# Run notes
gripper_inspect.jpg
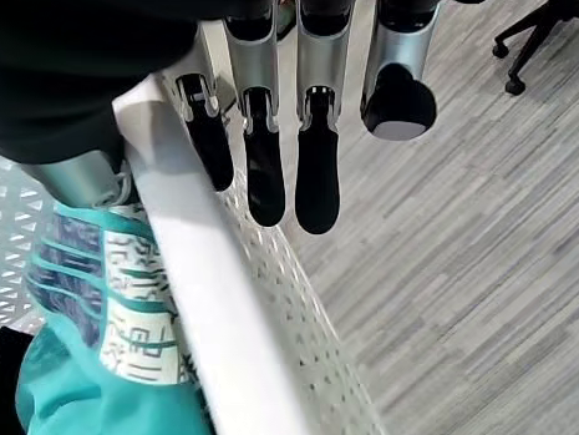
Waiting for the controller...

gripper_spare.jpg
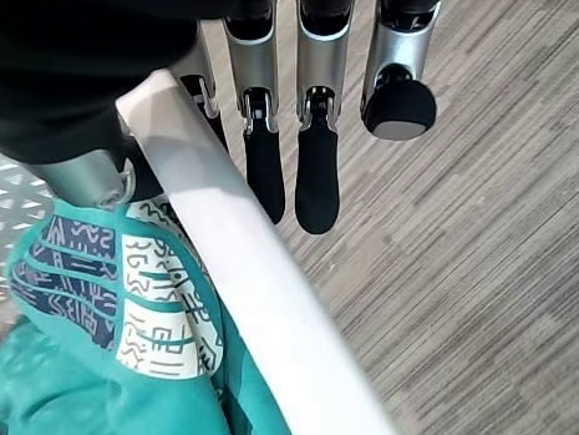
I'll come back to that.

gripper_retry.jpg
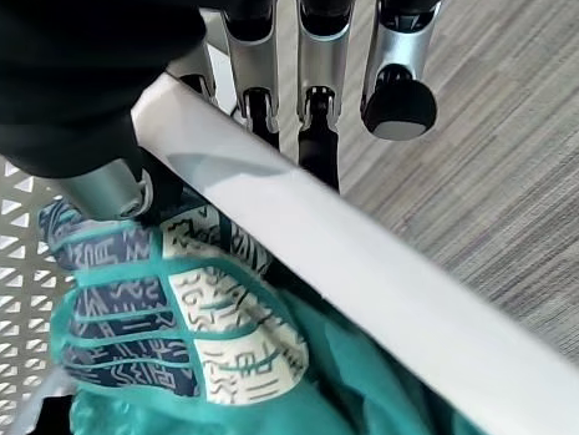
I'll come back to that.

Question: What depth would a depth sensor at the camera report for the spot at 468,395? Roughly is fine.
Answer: 0.09 metres

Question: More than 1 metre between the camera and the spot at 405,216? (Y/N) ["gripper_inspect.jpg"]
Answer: Y

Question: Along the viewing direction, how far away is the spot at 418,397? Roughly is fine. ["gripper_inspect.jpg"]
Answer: 1.05 metres

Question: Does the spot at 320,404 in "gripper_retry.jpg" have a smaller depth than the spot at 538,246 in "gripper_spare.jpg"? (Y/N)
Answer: Y

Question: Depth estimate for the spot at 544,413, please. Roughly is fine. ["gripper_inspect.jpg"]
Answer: 0.84 metres

